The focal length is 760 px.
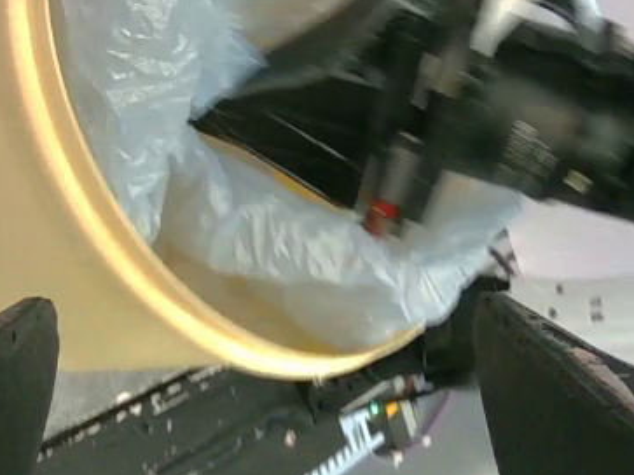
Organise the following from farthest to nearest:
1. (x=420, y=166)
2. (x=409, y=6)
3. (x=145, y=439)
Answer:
(x=145, y=439) → (x=420, y=166) → (x=409, y=6)

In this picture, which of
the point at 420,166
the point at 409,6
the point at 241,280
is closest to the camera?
the point at 409,6

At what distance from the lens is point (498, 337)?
13.4 cm

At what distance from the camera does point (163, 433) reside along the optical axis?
501 millimetres

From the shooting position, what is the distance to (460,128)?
0.763 ft

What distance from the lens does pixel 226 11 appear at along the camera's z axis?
0.27m

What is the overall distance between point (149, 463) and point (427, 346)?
9.18 inches

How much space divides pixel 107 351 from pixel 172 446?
230 millimetres

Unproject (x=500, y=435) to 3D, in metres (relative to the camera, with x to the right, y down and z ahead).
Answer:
(0.032, 0.034, 0.134)

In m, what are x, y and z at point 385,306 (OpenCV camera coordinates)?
(0.023, 0.024, 0.268)

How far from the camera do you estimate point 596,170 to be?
0.24 metres

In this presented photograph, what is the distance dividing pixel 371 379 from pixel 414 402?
73 mm

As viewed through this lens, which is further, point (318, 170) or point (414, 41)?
point (318, 170)

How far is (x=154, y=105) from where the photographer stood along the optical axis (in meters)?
0.24

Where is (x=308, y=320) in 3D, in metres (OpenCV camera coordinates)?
(-0.004, 0.030, 0.275)

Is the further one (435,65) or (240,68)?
(240,68)

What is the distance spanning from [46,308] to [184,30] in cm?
13.8

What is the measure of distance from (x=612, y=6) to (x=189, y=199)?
65.2cm

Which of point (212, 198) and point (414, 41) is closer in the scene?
point (414, 41)

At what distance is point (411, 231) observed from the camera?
271 mm

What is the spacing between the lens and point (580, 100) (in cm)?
23.0

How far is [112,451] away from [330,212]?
276 millimetres

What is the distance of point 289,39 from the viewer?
27.7 cm
